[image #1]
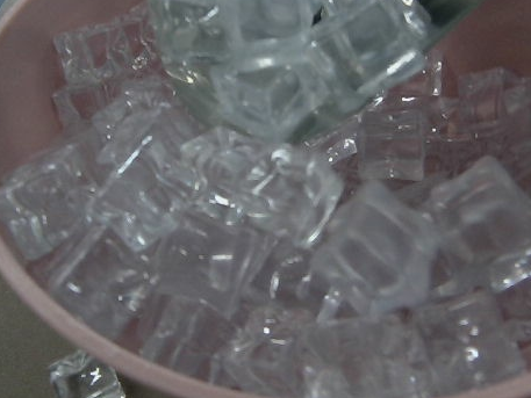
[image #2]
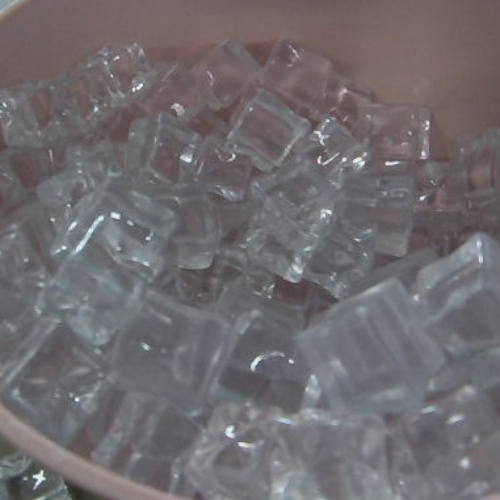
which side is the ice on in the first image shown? right
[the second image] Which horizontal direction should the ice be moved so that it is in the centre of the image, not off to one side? left
